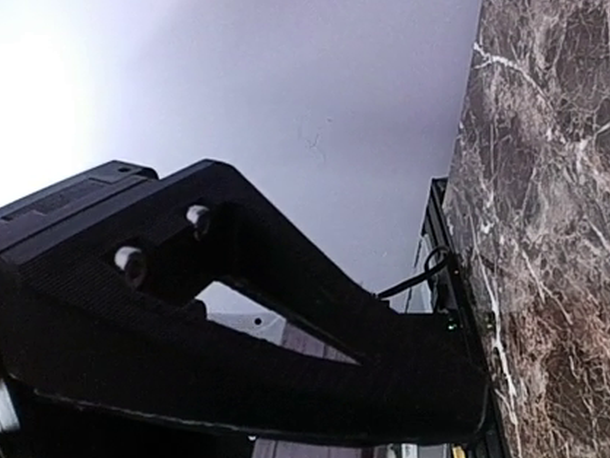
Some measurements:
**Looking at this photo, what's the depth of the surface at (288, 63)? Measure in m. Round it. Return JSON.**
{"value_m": 0.49}

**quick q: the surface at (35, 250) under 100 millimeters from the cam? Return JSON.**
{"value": true}

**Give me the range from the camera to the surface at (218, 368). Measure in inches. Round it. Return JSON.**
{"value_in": 3}

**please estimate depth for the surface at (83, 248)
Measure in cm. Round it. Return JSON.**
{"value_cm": 7}

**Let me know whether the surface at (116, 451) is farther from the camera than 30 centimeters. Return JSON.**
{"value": false}

